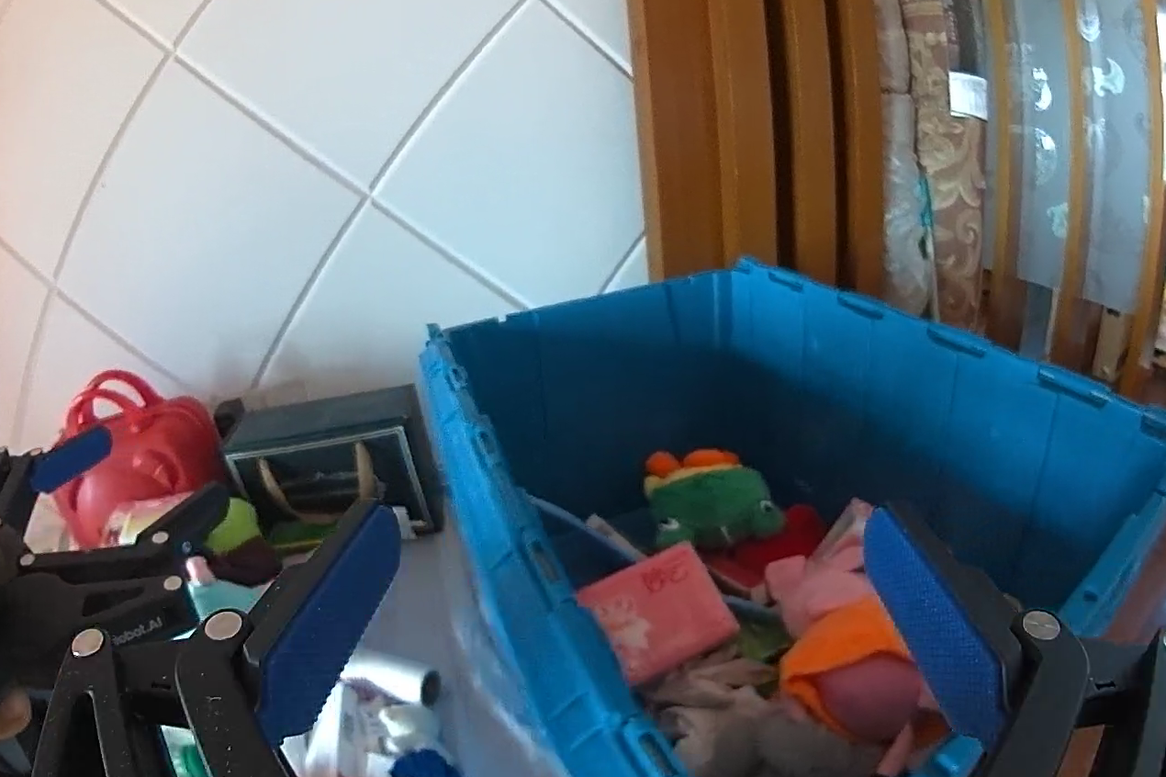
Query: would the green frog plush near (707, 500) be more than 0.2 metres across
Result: No
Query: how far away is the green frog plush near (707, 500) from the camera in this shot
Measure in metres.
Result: Roughly 0.539 metres
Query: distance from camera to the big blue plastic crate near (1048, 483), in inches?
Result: Roughly 13.6 inches
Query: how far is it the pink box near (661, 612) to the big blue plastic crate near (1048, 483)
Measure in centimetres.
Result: Roughly 32.3 centimetres
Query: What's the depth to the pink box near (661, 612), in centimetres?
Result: Roughly 39.8 centimetres
